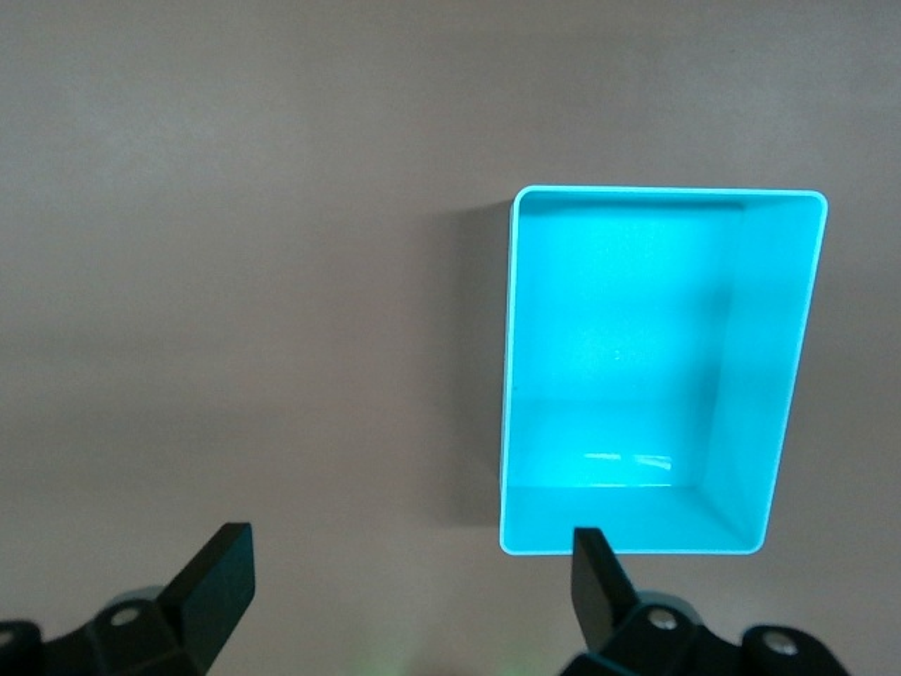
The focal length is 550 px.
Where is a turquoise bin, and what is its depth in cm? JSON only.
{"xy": [658, 302], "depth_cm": 52.8}
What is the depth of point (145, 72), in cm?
46.8
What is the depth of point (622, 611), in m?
0.112
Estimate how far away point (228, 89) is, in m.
0.473
